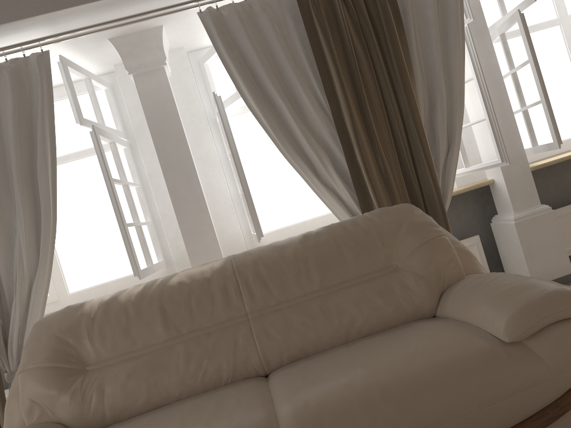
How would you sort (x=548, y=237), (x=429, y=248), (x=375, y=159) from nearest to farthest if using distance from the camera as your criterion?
1. (x=429, y=248)
2. (x=375, y=159)
3. (x=548, y=237)

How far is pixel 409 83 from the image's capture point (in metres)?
2.74

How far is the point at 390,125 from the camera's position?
280 cm

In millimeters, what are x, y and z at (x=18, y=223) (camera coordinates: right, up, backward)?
(-1391, -51, -2578)

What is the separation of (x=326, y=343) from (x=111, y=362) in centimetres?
82

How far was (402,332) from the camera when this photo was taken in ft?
5.84

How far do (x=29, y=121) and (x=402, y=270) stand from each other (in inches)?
82.1

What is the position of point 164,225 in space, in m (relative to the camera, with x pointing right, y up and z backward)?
(-0.83, -0.08, -3.38)

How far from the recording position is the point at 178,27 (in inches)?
121

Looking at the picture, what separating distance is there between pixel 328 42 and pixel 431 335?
171cm

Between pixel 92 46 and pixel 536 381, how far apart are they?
9.41 feet

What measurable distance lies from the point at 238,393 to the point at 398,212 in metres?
1.03

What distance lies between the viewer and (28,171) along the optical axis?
2.64m

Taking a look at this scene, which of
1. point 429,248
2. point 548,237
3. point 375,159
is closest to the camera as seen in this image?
point 429,248

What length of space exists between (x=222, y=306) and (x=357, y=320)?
525 millimetres

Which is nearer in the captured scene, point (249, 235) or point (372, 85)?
point (372, 85)

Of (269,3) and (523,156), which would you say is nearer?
(269,3)

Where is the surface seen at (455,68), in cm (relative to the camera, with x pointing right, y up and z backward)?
(99, 85, -288)

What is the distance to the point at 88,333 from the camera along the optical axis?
6.29 ft

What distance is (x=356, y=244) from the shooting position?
205 cm

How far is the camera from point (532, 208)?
329cm

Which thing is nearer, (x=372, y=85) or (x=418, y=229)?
(x=418, y=229)

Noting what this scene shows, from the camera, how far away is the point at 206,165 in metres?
3.42
